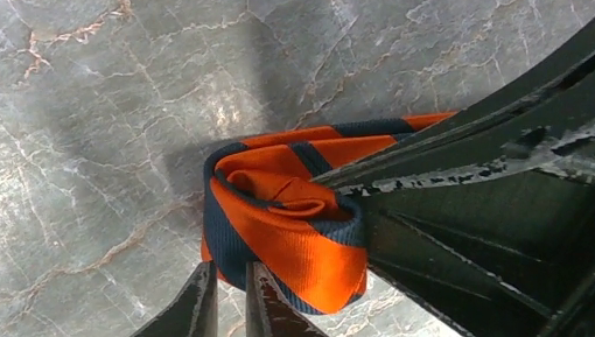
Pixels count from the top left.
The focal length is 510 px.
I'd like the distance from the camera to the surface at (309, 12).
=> approx. 177mm
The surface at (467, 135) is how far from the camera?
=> approx. 130mm
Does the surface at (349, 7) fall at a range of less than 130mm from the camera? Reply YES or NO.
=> NO
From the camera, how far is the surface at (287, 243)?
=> approx. 139mm
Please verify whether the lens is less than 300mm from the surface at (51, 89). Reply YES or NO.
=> YES
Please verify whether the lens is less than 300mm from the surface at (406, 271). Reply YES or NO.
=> YES
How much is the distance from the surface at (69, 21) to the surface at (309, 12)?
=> approx. 78mm
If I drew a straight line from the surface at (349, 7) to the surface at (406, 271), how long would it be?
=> approx. 92mm
